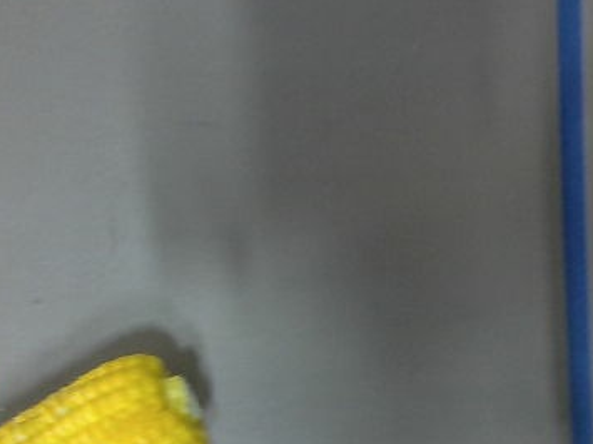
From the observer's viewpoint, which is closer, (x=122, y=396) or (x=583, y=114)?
(x=122, y=396)

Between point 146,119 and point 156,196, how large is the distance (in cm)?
2.9

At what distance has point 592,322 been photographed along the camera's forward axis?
31.2 cm

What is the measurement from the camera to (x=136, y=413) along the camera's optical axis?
263mm

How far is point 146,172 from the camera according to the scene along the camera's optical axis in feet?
0.980

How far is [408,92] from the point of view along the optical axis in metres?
0.302

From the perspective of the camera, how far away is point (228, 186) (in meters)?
0.301

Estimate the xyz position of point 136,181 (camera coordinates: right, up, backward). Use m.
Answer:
(-0.061, 0.015, -0.299)

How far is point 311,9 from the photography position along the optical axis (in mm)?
297

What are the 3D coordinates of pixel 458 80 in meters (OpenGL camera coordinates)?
(0.063, 0.055, -0.302)

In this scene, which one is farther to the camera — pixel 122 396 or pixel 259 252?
pixel 259 252

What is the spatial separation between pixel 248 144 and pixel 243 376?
9.1 cm

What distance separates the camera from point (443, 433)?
31.3cm

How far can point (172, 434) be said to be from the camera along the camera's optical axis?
0.266 m

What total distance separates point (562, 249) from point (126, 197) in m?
0.174

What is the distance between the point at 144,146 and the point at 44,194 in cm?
4.2

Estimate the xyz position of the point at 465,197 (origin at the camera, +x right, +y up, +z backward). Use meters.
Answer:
(0.067, 0.010, -0.306)

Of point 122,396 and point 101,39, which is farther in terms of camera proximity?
point 101,39

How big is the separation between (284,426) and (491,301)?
0.098 meters

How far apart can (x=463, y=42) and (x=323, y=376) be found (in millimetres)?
142

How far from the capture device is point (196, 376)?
306 mm
